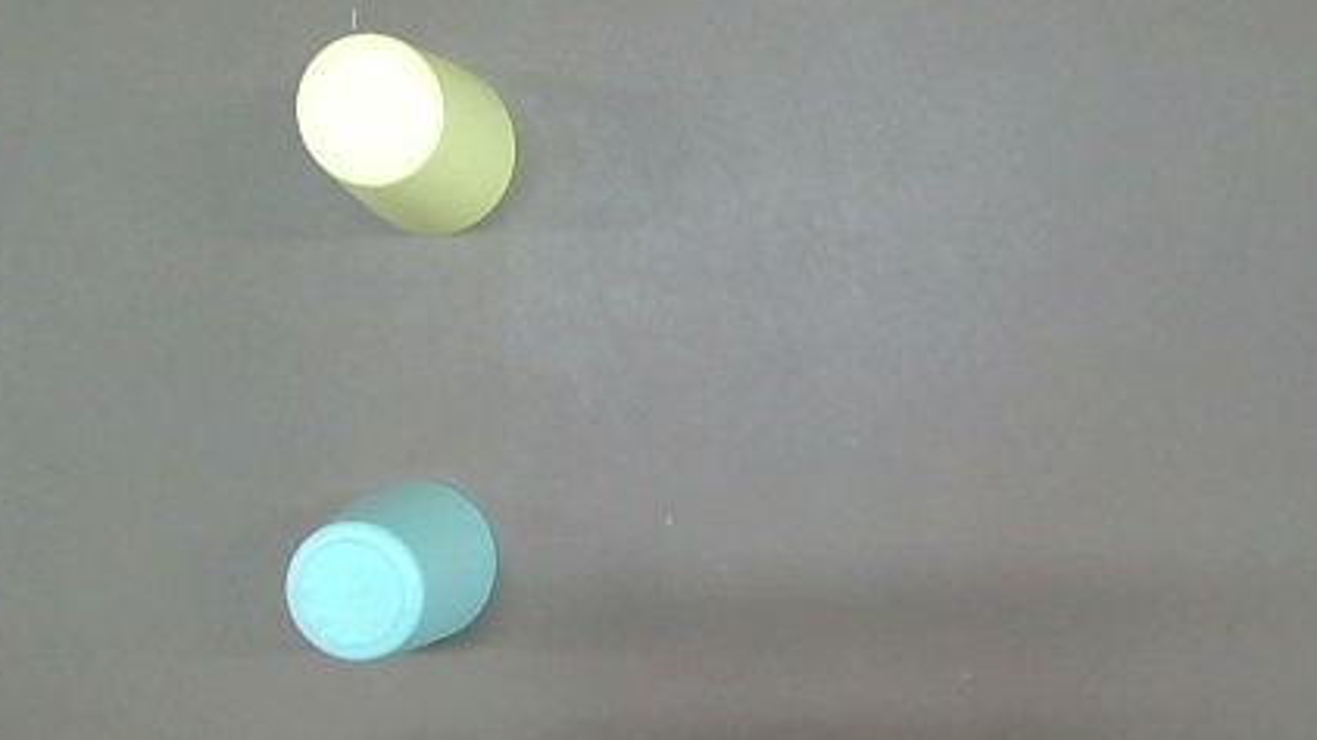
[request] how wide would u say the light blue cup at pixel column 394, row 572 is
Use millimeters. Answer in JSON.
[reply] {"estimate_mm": 69}
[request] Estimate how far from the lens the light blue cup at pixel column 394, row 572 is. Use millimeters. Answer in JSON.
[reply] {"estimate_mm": 479}
